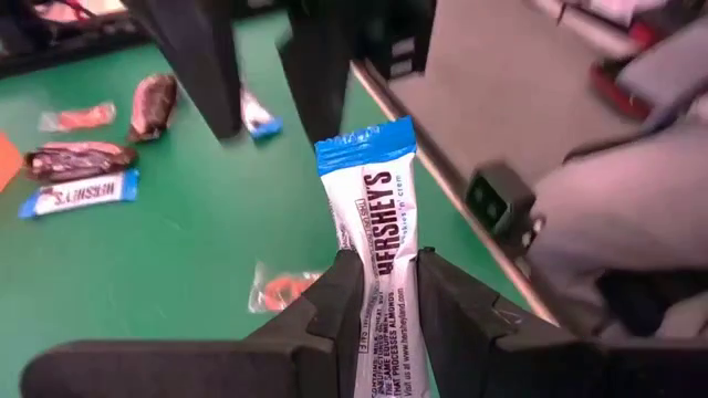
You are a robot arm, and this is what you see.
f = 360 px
Nearer to camera: the blue-and-white candy bar at pixel [371, 194], or point [365, 25]? the blue-and-white candy bar at pixel [371, 194]
Tell me how far into the scene point [563, 325] sits, measured from the camera. Answer in centimeters. Round it. ~27cm
depth from camera for point [570, 52]
Answer in centimeters. Round it. ~184cm
Estimate how far from the lens point [277, 182] is. Answer in centimeters. Round it. ~34cm
Looking at this photo, would you say point [503, 92] is nearer to the camera than point [154, 228]? Return a boolean. false
